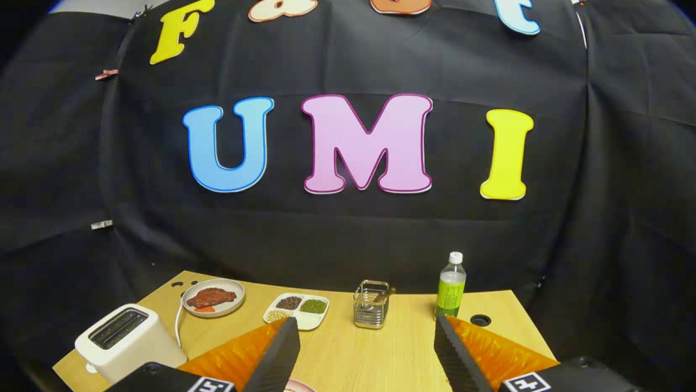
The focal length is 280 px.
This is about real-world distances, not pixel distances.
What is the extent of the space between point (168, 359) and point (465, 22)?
128.1cm

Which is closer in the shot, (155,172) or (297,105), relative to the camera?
(297,105)

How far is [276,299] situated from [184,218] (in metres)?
0.490

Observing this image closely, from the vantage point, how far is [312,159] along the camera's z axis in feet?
2.561

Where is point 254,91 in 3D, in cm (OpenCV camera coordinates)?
(-29.5, -37.3, 76.7)

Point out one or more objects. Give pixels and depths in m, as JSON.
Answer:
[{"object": "white cap", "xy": [456, 258], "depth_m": 0.559}, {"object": "light wooden table", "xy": [363, 378], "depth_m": 0.424}, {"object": "small square black-and-white coded marker", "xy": [210, 389], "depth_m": 0.060}]

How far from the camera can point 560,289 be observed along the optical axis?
0.741 meters

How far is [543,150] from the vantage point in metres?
0.714

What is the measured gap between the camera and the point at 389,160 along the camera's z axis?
760 millimetres

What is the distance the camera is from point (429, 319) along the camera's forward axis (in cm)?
61.8

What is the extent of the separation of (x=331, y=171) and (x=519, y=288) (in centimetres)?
81.5

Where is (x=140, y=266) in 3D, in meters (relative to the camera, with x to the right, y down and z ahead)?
(-0.917, 0.326, 0.916)

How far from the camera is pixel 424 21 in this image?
68.1 centimetres

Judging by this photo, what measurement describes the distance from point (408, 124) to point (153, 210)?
992mm

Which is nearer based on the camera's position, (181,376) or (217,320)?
(181,376)

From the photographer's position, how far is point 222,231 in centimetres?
86.6

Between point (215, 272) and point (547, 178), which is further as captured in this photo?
point (215, 272)

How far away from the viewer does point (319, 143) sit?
76.9cm
